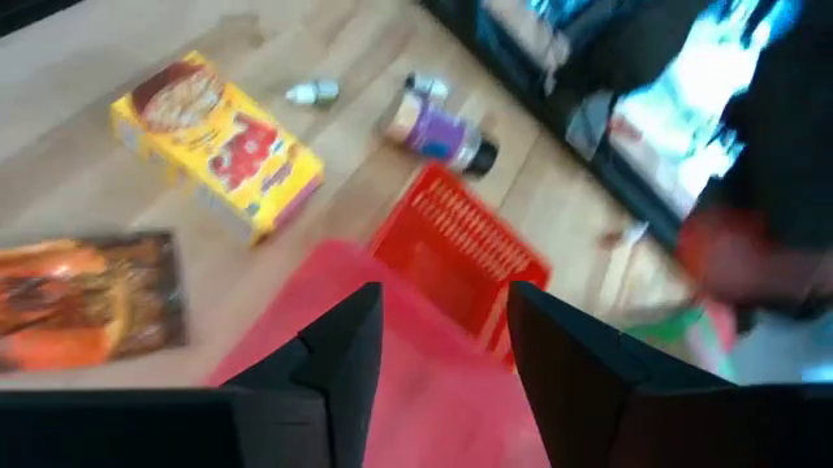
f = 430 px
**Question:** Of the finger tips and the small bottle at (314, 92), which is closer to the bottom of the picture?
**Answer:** The finger tips.

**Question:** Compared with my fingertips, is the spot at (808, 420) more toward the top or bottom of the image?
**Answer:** Bottom.

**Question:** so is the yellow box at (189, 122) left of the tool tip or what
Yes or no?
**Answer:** Yes.

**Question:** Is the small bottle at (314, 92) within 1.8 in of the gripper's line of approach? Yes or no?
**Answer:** No.

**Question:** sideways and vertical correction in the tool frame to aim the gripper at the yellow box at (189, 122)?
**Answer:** 15.9 cm left / 2.5 cm up.

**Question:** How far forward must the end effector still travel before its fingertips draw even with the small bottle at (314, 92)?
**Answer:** Around 29.2 cm.

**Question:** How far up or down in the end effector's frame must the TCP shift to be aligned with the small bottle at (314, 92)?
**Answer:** 3.9 cm up.

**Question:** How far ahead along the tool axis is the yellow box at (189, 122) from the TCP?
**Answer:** Around 19.0 cm.

